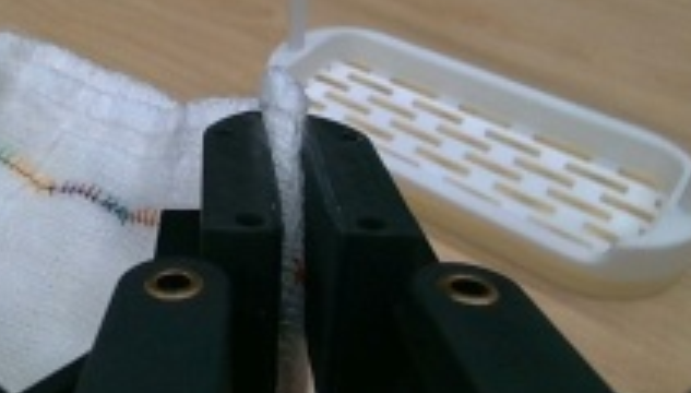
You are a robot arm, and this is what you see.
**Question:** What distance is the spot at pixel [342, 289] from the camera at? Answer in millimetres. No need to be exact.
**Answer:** 79

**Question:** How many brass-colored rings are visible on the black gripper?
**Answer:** Two

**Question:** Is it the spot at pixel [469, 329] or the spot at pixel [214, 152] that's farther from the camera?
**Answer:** spot at pixel [214, 152]

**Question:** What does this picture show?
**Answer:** A black gripper pinches part of a white cloth with colorful stitching above a wooden surface, with a white slotted tray nearby.

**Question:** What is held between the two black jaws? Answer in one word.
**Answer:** Cloth

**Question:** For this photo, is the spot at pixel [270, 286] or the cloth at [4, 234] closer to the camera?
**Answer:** spot at pixel [270, 286]

